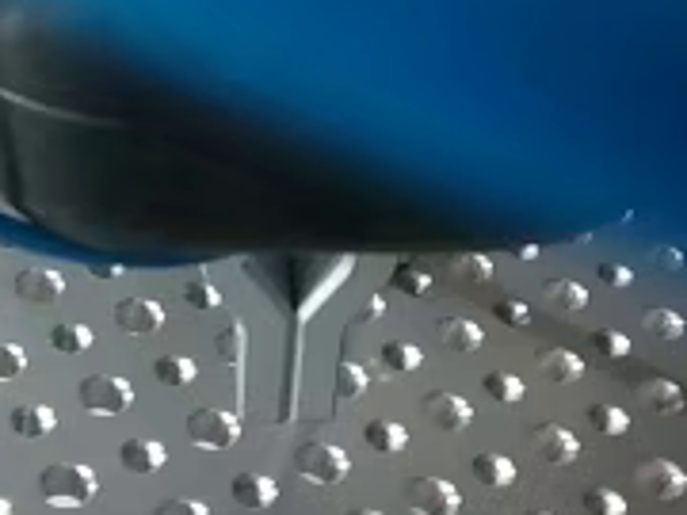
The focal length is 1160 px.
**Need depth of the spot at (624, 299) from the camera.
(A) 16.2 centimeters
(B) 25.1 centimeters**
(B)

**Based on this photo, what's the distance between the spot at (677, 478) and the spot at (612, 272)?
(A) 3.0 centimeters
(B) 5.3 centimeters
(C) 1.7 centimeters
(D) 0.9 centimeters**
(B)

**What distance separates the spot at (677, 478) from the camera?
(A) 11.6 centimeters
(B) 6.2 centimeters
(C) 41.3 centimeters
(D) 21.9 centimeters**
(D)

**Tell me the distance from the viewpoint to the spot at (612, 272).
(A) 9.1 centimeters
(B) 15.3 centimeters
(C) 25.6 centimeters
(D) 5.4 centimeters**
(C)

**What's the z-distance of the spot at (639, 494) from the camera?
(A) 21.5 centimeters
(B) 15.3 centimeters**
(A)

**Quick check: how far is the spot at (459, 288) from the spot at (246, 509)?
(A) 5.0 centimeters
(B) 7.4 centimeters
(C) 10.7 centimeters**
(B)

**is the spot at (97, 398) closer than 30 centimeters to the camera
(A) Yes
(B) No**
(A)

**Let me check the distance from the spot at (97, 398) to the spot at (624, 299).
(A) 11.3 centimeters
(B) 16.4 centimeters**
(A)

